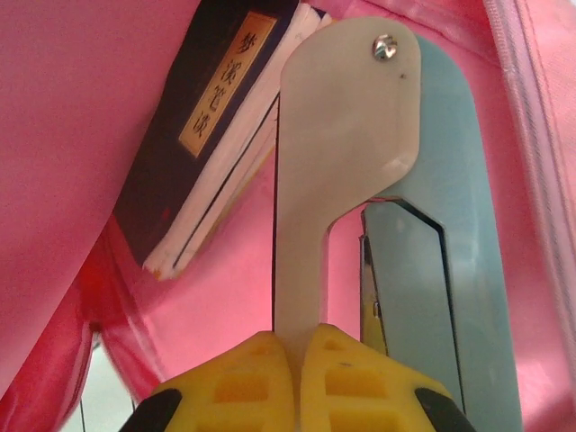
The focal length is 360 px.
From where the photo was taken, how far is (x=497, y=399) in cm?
8.4

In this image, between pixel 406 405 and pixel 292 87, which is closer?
pixel 406 405

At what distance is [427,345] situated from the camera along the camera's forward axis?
8.7cm

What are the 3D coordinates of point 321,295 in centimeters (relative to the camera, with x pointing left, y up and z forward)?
(-0.8, -1.9, 8.8)

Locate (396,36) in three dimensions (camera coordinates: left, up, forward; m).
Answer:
(-0.026, 0.044, 0.086)

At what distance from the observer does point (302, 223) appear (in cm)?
8.9

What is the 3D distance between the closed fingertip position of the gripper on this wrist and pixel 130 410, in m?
0.335

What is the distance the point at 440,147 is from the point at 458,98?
0.045 feet

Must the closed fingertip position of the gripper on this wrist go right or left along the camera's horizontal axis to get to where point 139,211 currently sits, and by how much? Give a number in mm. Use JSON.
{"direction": "left", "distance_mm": 108}

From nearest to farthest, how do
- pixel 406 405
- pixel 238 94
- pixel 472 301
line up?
pixel 406 405 → pixel 472 301 → pixel 238 94

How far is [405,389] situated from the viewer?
0.204 feet

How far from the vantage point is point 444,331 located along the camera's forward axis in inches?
3.42

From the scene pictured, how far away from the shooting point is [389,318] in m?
0.089

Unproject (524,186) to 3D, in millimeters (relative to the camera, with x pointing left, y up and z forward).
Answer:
(-118, 16, 175)

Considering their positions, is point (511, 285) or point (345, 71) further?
point (511, 285)

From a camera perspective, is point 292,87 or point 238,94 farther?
point 238,94

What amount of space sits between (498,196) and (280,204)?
0.467 ft

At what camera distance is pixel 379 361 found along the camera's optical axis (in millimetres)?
72

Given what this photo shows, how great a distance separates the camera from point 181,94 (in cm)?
24.7

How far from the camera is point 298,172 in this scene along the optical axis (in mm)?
90

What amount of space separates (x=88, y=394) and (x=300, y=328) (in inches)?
16.33

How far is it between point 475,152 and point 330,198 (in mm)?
38

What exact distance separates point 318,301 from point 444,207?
3.9 centimetres

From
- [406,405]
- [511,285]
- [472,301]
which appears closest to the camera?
[406,405]

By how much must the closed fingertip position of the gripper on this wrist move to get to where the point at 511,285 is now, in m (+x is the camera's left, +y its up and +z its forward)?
(-0.109, 0.002, 0.081)

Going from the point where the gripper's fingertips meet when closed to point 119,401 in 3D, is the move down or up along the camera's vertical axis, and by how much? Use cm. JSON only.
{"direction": "down", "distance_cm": 15.1}

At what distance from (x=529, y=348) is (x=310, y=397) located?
0.157 m
